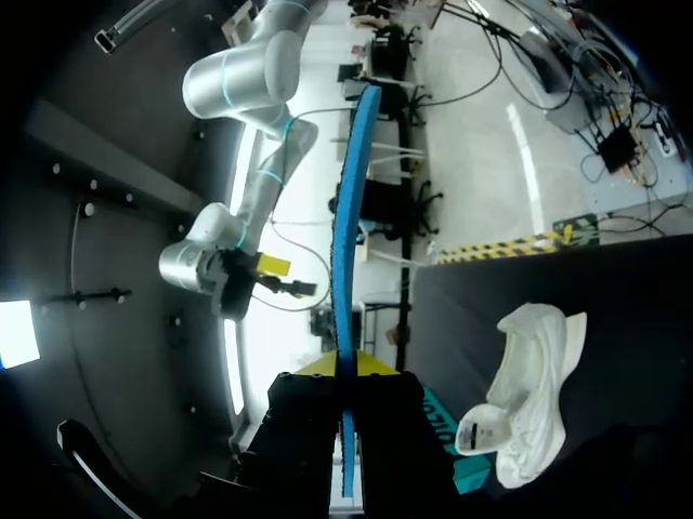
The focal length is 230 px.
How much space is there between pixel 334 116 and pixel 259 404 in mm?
5018

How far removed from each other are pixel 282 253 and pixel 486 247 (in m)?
2.629

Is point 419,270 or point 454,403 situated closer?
point 454,403

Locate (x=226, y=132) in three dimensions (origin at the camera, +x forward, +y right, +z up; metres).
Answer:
(2.826, -1.922, 2.124)

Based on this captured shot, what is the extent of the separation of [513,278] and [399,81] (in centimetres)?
357.1

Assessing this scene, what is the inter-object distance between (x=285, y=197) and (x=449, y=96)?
102.35 inches

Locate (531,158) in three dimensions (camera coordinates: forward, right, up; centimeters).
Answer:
(88.5, 105.4, 61.5)

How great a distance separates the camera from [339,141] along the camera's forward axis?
2989 mm

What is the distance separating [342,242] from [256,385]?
12.789 ft

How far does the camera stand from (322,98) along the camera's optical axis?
3.236 m

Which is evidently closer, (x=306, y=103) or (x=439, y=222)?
(x=439, y=222)

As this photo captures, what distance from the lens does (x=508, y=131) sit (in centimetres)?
103.4

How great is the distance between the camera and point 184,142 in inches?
89.68

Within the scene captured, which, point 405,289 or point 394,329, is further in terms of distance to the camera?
point 405,289

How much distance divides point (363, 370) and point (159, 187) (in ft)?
8.639

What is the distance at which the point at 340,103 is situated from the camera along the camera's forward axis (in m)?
3.227

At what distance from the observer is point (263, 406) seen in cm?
311.0

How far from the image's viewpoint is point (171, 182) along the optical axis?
6.074 ft

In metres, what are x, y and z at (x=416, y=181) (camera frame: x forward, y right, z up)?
(2.880, 0.941, 1.153)

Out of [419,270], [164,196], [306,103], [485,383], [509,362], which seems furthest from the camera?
[306,103]

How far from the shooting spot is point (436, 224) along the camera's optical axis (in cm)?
230.1

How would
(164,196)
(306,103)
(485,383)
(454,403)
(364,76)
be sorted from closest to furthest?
1. (485,383)
2. (454,403)
3. (164,196)
4. (364,76)
5. (306,103)

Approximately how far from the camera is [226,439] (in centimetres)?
251.8
